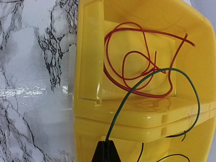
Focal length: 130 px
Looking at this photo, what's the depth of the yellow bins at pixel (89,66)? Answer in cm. About 10.3 centimeters
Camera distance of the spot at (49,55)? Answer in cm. About 12.7 centimeters
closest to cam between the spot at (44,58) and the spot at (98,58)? The spot at (98,58)
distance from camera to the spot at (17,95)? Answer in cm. About 11.3 centimeters
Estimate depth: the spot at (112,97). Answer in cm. About 15.1 centimeters
